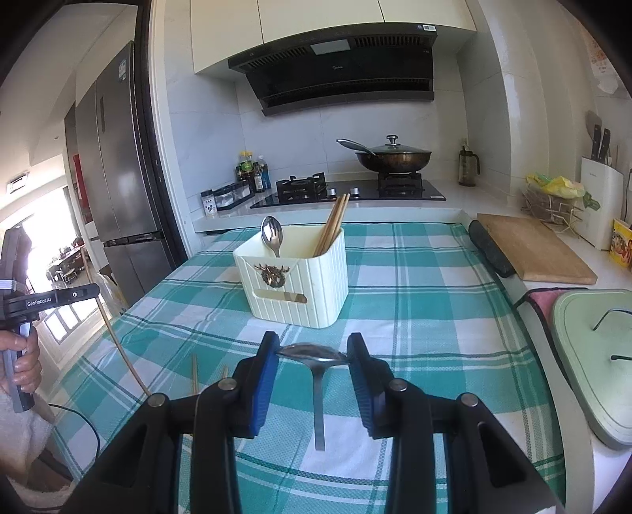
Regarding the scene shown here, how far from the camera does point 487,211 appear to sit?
1.926 feet

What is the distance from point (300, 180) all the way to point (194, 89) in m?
0.72

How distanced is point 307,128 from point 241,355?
1219mm

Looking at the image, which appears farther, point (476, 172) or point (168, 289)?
point (476, 172)

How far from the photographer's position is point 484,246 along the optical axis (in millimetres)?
440

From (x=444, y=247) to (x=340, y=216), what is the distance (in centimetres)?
32.1

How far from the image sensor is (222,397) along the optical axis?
0.225 ft

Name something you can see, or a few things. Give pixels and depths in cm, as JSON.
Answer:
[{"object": "holder", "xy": [300, 285], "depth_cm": 34.4}, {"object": "spoon", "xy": [311, 353], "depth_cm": 12.5}]

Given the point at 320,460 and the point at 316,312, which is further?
the point at 316,312

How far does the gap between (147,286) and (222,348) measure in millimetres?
1203

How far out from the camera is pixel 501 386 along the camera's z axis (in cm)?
21.1

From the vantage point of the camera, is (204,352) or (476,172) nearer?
(204,352)

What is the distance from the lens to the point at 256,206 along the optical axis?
939 millimetres

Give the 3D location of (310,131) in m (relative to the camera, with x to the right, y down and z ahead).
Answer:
(-0.007, -0.767, 1.157)

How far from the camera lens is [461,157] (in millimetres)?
899

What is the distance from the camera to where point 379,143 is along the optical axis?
43.09 inches

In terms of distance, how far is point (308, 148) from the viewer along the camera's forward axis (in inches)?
47.56

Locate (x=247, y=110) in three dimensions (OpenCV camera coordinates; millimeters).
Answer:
(-378, -959, 1159)
